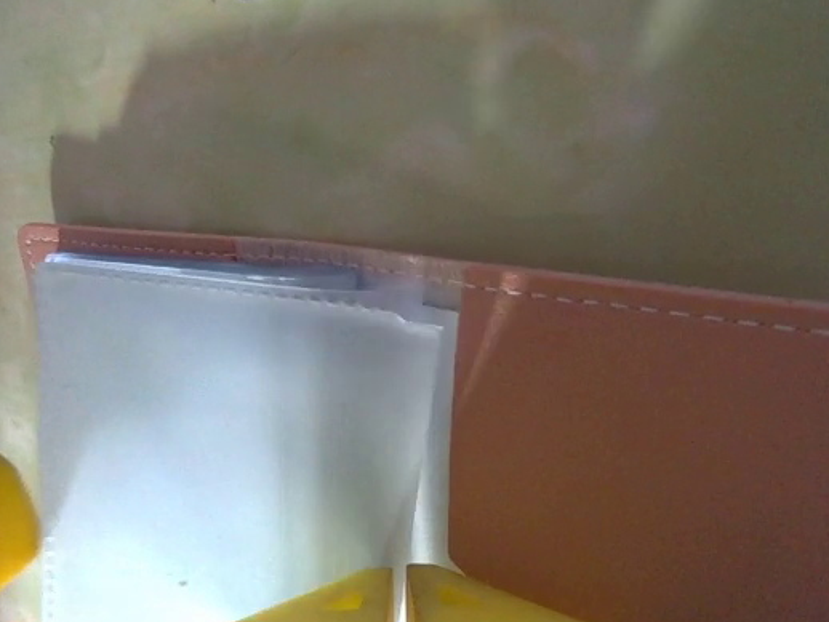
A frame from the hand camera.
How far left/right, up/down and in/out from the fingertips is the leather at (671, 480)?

33 millimetres to the right, then 26 millimetres up, then 6 millimetres back

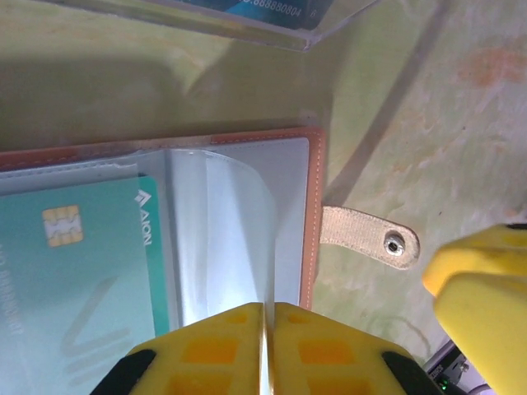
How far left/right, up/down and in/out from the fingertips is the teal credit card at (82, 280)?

54 millimetres to the left, then 5 millimetres up, then 0 millimetres forward

